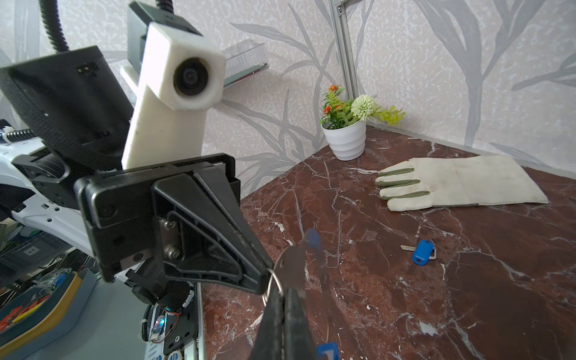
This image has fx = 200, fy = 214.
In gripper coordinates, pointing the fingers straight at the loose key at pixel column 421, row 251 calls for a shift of 0.246 m to the right and 0.175 m down.
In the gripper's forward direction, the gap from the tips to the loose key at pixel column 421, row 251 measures 0.208 m.
